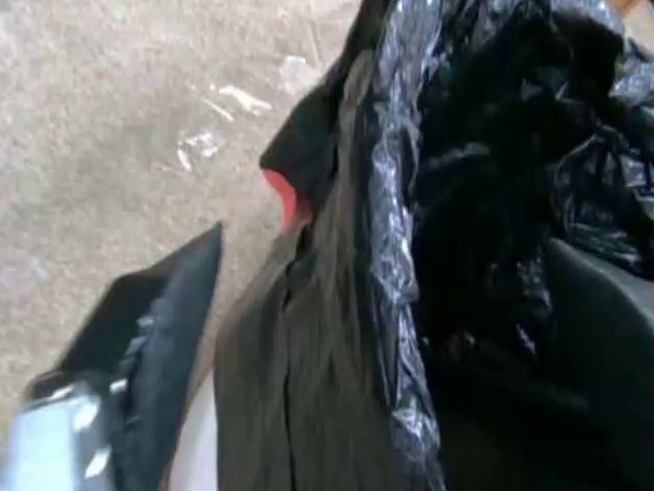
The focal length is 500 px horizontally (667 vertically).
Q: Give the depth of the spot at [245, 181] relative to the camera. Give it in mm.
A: 439 millimeters
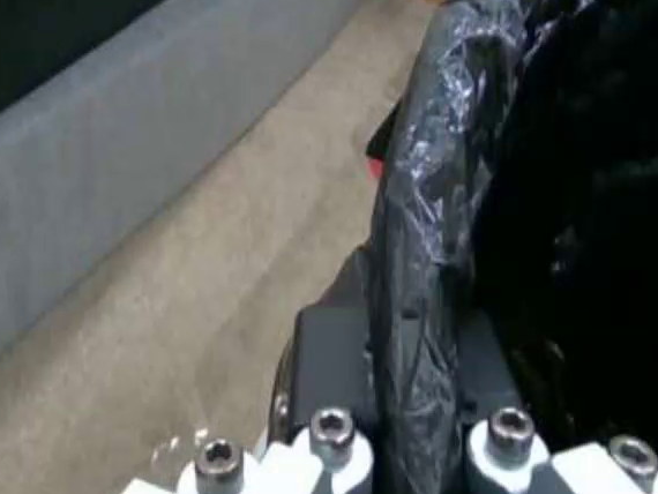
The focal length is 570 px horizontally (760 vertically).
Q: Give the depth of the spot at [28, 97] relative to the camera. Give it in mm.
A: 465 millimeters
